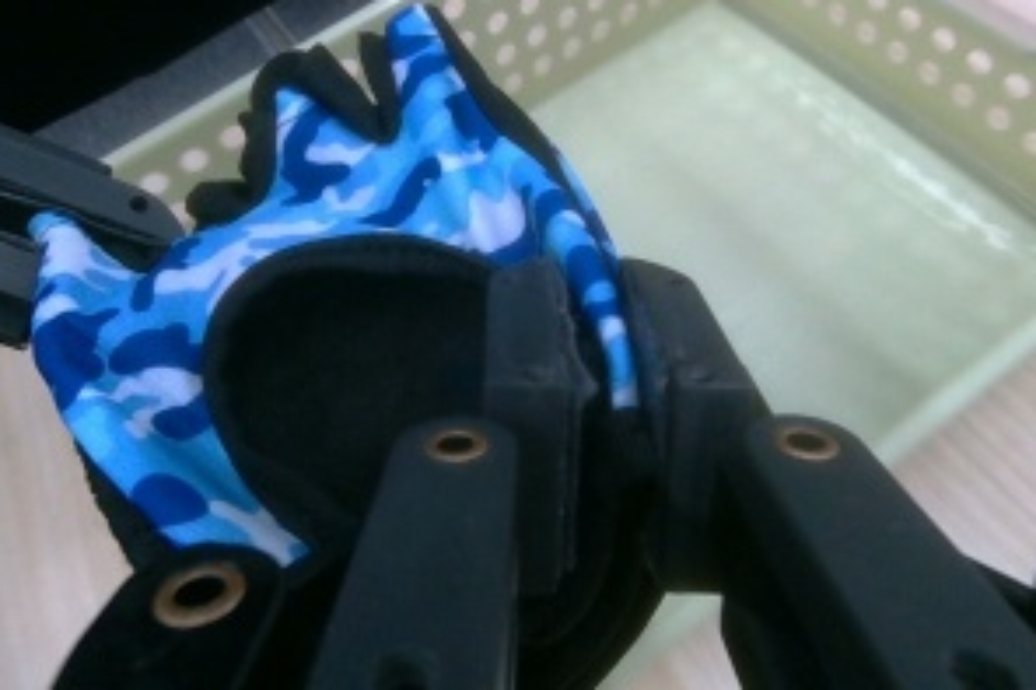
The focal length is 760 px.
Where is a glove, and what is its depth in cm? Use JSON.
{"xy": [407, 187], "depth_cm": 10.9}
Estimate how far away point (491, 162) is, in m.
0.105
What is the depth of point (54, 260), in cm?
11.3
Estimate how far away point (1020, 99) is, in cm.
25.7
